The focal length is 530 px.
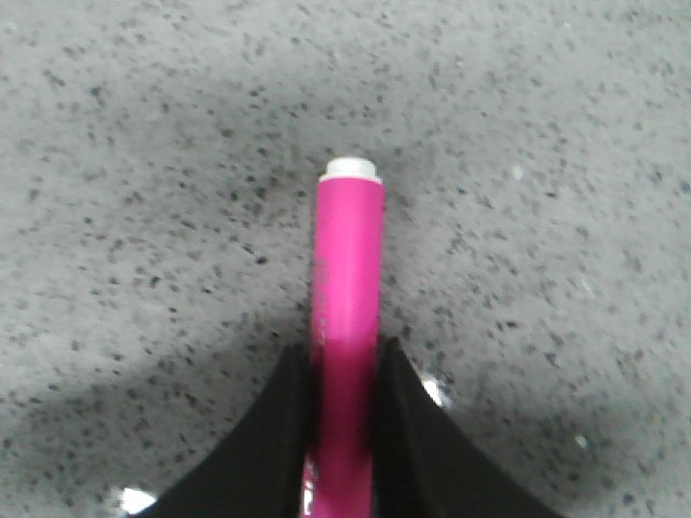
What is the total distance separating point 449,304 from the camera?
133 millimetres

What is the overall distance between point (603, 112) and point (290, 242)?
0.292 ft

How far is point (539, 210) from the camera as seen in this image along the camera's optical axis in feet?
0.451

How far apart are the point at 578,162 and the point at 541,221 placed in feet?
0.062

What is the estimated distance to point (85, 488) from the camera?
0.398ft

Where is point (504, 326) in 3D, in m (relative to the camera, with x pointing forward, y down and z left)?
(0.134, 0.022, -0.040)

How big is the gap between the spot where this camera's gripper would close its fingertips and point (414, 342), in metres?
0.024

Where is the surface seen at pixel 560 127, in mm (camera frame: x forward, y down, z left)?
(140, -29, -56)

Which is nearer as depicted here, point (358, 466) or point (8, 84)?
point (358, 466)

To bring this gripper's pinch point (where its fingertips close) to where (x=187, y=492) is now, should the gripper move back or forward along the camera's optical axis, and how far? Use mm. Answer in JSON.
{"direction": "back", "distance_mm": 52}

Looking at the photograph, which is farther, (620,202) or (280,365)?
(620,202)

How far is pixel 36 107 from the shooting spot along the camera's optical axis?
0.424ft

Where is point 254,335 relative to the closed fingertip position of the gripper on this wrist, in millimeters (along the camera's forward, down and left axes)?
(12, -10, 22)

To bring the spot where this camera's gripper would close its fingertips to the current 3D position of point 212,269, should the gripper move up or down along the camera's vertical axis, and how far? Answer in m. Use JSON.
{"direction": "up", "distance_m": 0.025}

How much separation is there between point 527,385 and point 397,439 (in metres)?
0.063

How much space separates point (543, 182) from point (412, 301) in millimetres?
46

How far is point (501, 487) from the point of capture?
6.8 cm

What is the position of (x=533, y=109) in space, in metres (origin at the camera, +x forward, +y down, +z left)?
(0.140, -0.034, -0.049)

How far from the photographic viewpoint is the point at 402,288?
0.132 meters

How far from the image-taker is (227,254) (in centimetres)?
12.9

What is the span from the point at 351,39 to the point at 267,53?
22 mm

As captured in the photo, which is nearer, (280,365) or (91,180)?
(280,365)

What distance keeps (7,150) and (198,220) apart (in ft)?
0.156

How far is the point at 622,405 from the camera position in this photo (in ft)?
0.440

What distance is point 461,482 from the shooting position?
0.224 feet
